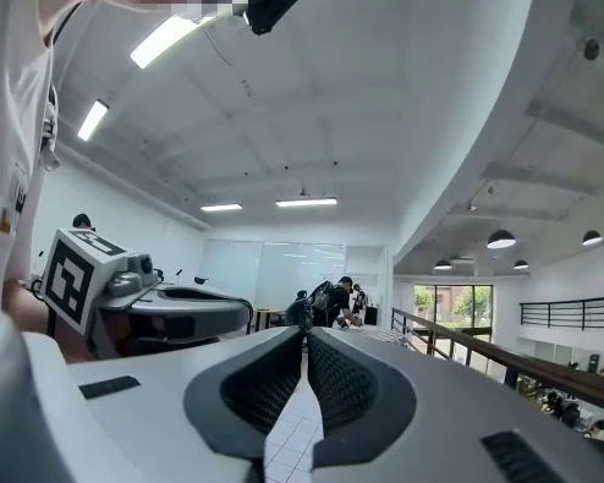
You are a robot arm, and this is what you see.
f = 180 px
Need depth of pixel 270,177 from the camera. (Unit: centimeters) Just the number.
418
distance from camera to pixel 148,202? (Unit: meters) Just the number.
4.00
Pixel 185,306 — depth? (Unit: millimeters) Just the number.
148
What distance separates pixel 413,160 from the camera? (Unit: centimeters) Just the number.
221
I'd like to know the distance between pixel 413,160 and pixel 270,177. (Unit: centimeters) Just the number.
303
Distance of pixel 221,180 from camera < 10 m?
yes
